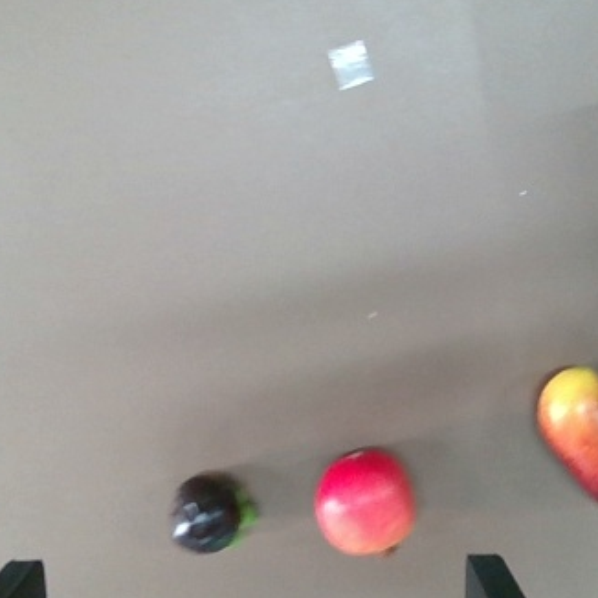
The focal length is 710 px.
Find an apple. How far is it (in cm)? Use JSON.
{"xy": [365, 507], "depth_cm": 53.5}
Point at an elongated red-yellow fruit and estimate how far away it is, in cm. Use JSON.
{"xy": [589, 430], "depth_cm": 52.5}
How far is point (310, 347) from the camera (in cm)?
57.9
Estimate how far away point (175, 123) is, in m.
0.545
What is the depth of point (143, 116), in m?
0.545
